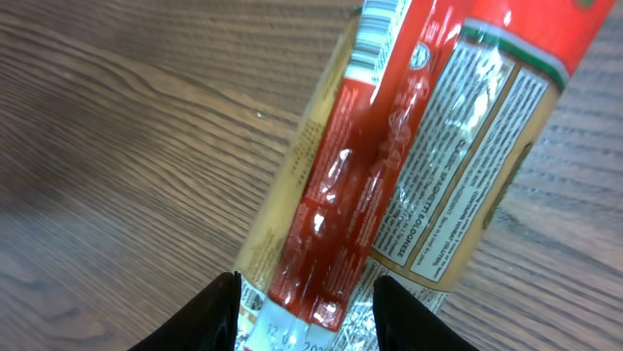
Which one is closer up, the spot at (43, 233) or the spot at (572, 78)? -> the spot at (572, 78)
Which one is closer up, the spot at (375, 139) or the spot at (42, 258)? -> the spot at (375, 139)
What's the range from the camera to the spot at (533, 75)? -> 99 millimetres
